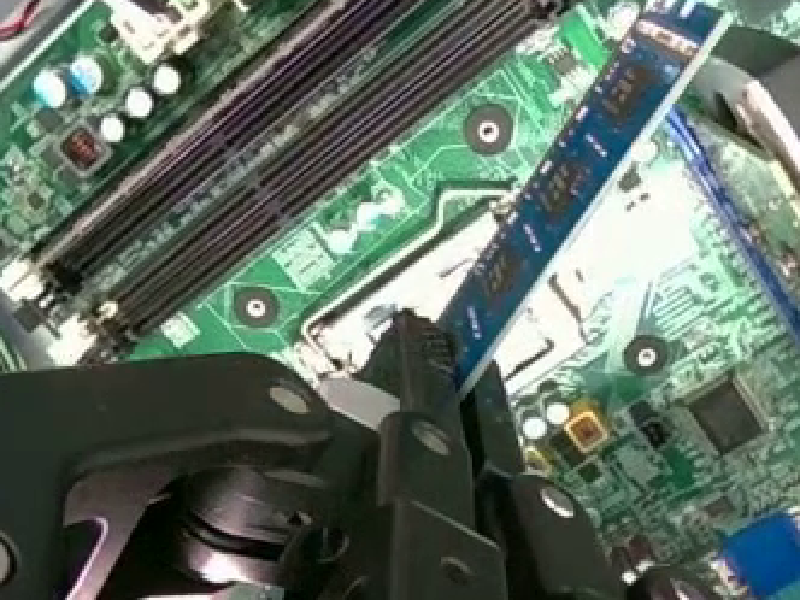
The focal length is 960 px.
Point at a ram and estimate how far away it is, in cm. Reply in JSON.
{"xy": [579, 172], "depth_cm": 14.8}
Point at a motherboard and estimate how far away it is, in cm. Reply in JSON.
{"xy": [316, 271], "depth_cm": 25.1}
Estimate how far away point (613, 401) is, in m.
0.268
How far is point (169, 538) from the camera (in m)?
0.114
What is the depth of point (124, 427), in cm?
9.7
